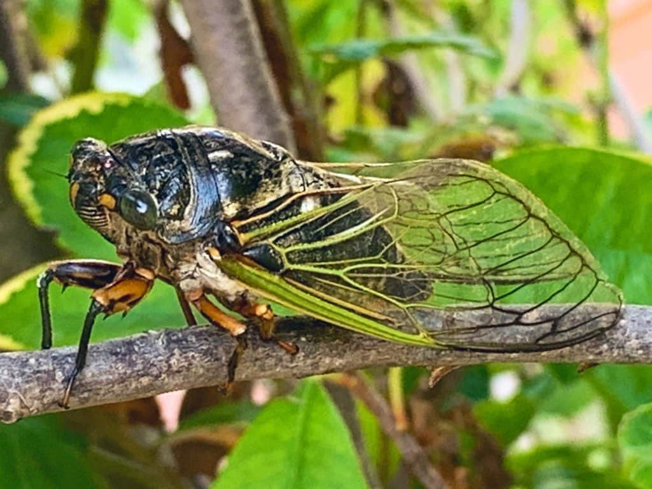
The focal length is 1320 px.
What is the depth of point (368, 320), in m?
0.090
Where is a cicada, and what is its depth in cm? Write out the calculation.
Pixel: (328, 244)
Opposite edges: (77, 212), (617, 291)
Span in pixels = sqrt((617 - 77)**2 + (291 - 212)**2) = 546 px
Actual span ~ 4.1 cm
Depth = focal length * actual span / span in pixels = 1320 * 4.1 / 546 = 9.9 cm
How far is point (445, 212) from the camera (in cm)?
10.2
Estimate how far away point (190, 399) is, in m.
0.130
